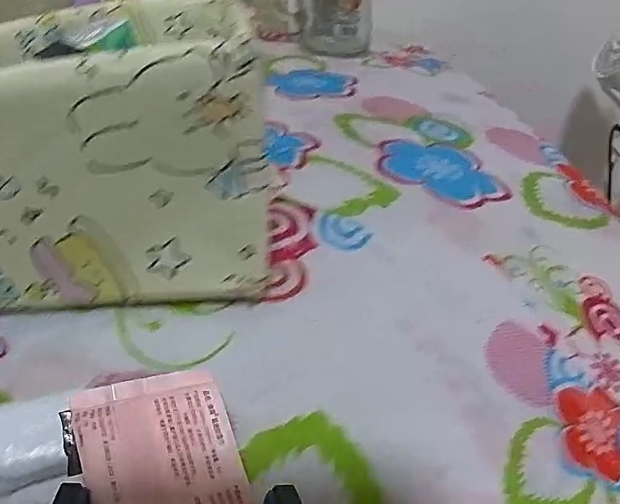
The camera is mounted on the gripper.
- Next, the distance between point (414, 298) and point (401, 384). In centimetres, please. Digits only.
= 4.6
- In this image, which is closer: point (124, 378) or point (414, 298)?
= point (124, 378)
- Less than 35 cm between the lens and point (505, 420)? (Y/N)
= Y
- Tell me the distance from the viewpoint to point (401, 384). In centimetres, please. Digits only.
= 16.7
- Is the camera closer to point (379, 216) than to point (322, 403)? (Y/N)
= N
